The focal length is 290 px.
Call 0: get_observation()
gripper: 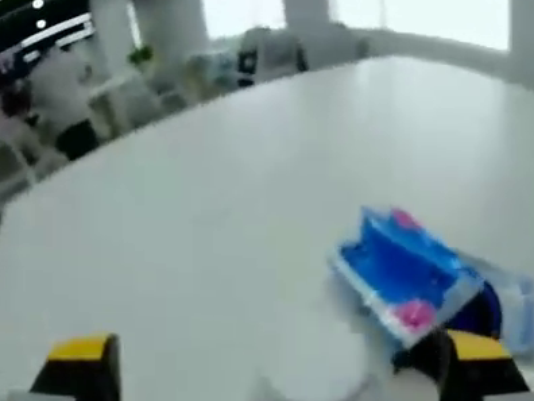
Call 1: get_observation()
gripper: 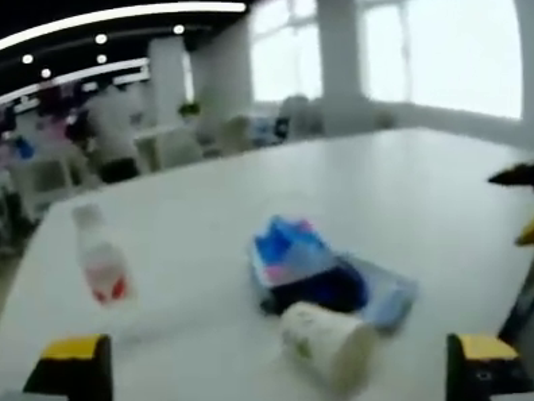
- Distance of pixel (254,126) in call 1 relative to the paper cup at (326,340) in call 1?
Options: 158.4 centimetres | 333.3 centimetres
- 333.3 centimetres
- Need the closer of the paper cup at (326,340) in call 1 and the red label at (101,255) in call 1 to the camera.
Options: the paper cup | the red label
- the paper cup
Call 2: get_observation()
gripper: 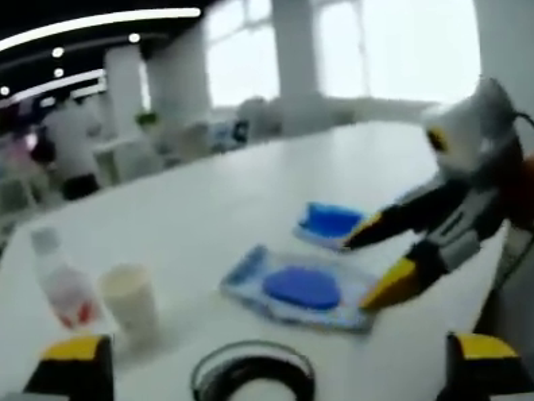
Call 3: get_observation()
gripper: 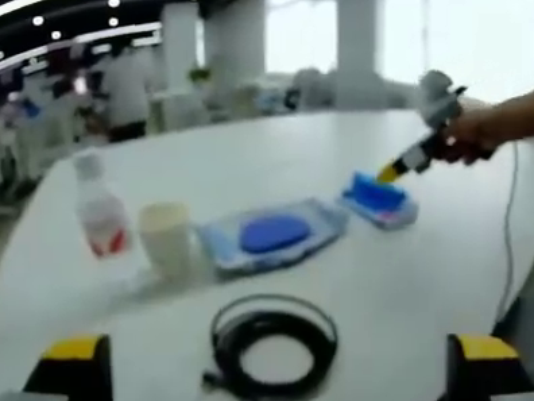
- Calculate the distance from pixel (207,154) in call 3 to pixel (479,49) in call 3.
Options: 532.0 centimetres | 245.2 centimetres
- 245.2 centimetres
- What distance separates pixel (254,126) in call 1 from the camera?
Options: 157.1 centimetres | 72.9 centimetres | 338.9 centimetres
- 338.9 centimetres
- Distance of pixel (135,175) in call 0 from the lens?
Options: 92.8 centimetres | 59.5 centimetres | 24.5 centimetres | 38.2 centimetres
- 59.5 centimetres
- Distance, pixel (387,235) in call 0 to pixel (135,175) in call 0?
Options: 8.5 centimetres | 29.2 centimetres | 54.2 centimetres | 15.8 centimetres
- 54.2 centimetres
